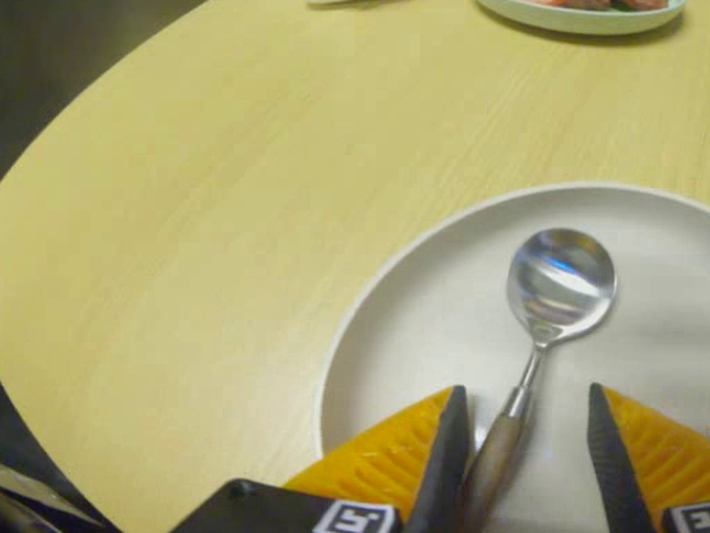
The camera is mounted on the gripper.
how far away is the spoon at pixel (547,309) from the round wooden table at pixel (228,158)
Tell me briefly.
Just about 0.235 m.

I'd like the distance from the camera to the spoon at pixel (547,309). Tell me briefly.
That's 0.170 m.

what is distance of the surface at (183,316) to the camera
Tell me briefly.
Its depth is about 0.242 m.

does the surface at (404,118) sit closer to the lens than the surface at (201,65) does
yes

